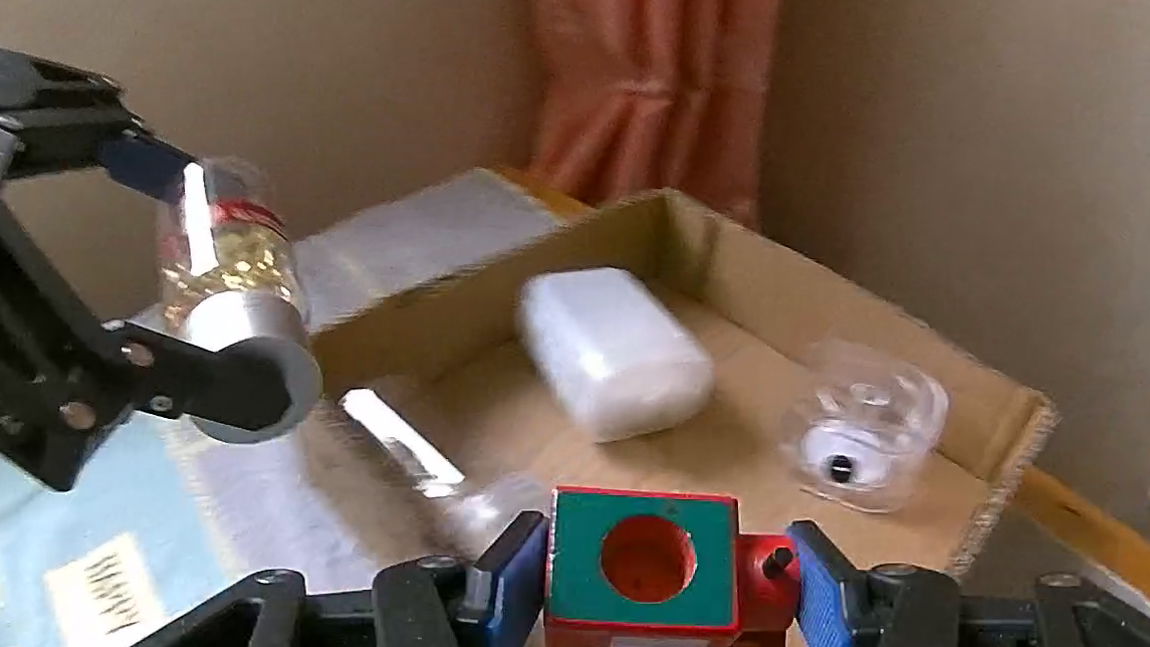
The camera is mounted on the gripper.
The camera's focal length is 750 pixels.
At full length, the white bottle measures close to 4.0 inches.
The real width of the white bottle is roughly 2.7 inches.
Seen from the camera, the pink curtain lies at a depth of 24.6 inches.
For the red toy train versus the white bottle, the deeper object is the white bottle.
